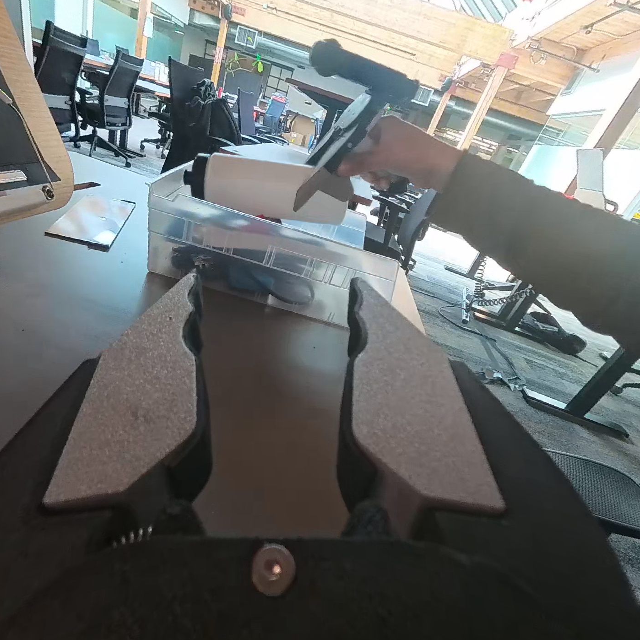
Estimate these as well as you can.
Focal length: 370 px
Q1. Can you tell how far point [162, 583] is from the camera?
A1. About 4.7 cm from the camera.

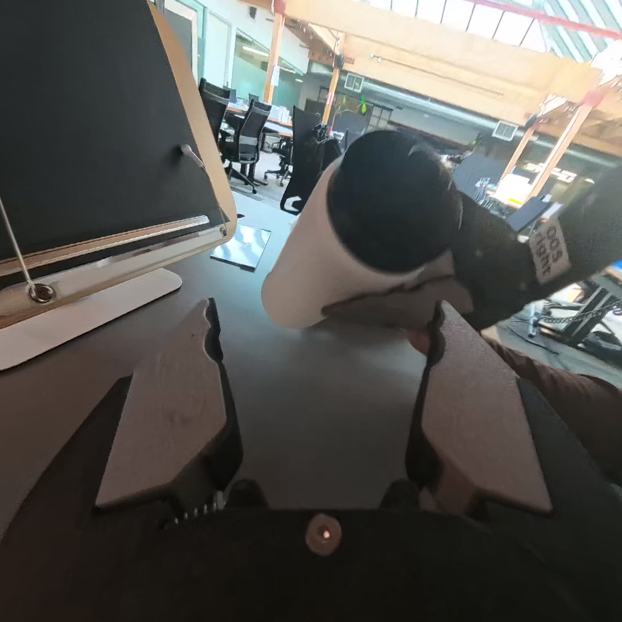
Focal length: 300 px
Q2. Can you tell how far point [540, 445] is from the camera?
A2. About 6.4 cm from the camera.

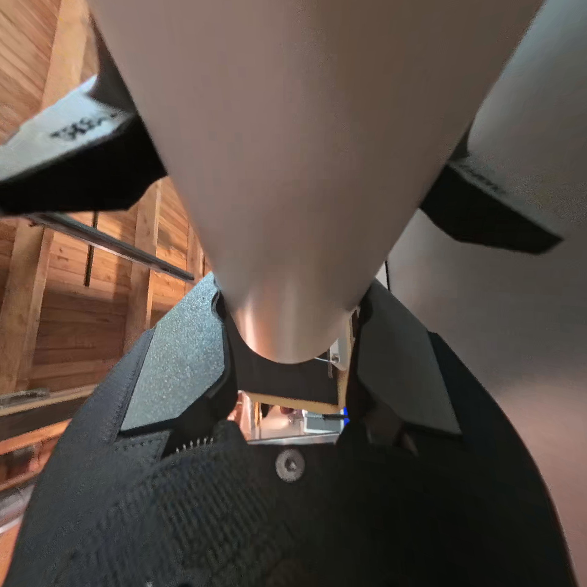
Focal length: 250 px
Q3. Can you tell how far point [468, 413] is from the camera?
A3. About 6.3 cm from the camera.

